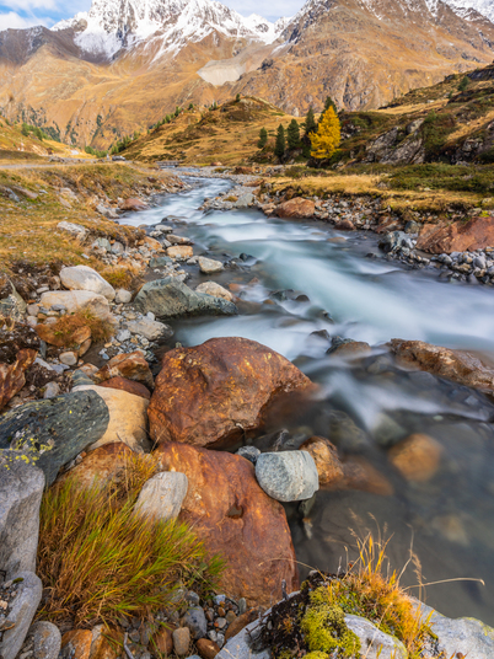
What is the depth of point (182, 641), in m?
2.604
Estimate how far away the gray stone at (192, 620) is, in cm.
282.0
